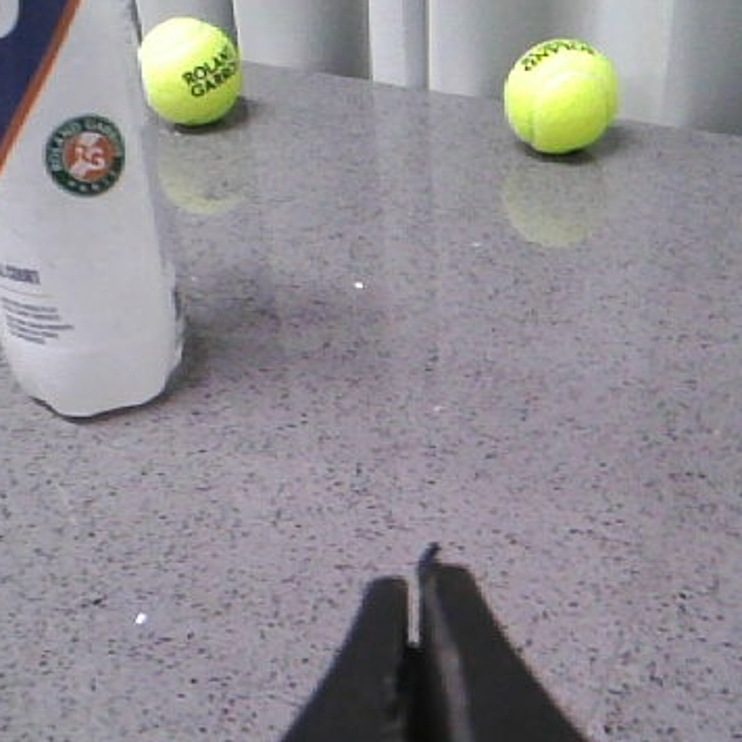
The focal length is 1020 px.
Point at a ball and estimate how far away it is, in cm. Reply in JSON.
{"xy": [559, 94], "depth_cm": 59.9}
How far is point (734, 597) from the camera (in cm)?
34.3
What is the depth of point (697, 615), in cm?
33.7
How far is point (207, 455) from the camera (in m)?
0.411
